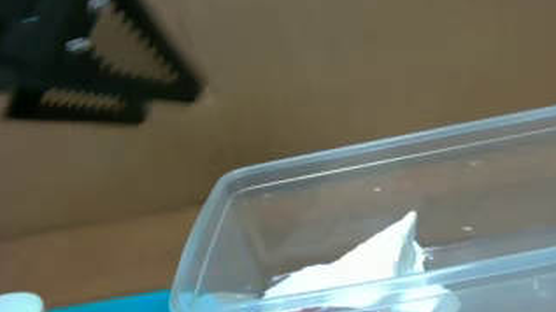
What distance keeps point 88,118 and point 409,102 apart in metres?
0.348

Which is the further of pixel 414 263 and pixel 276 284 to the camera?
pixel 276 284

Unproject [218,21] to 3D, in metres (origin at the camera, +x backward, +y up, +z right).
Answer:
(-0.590, 0.133, -0.057)

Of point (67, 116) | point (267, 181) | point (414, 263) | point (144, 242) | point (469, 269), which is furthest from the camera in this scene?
point (144, 242)

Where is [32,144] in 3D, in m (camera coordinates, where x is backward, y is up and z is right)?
(-0.668, 0.011, -0.269)

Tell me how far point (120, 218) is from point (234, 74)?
228 mm

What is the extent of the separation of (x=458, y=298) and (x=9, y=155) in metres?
0.564

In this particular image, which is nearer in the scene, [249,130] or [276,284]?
[276,284]

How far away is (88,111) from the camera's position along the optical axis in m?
0.363

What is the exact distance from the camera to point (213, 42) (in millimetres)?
599

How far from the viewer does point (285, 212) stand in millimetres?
451

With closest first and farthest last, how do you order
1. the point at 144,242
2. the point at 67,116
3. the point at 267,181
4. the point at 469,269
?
the point at 469,269 → the point at 67,116 → the point at 267,181 → the point at 144,242

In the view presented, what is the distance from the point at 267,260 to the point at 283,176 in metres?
0.077

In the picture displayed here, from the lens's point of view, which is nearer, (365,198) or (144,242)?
(365,198)

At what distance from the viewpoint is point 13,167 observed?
0.682m

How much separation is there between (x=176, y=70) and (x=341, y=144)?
1.178ft

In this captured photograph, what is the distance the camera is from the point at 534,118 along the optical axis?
40.9cm

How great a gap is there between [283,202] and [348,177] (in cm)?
5.4

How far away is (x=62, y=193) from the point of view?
2.261 ft

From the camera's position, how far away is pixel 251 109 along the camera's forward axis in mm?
622

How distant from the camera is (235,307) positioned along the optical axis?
0.943ft

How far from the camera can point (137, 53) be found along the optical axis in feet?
0.918

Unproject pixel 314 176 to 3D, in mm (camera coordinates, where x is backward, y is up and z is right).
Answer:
(-436, -16, 29)
